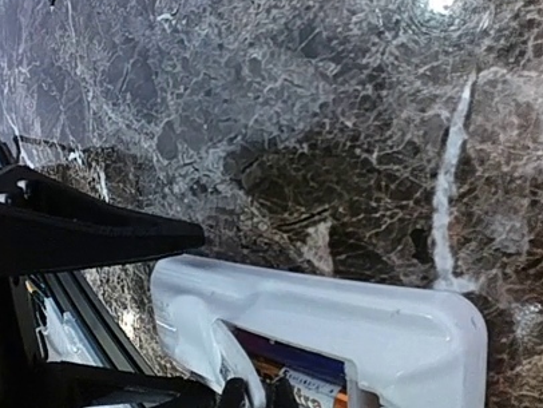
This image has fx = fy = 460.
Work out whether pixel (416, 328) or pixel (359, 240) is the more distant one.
Pixel (359, 240).

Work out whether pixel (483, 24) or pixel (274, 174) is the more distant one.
Pixel (274, 174).

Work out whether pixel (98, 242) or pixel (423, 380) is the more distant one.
Pixel (98, 242).

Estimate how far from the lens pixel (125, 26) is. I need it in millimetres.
197 millimeters.

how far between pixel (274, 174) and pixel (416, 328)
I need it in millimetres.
63 millimeters.

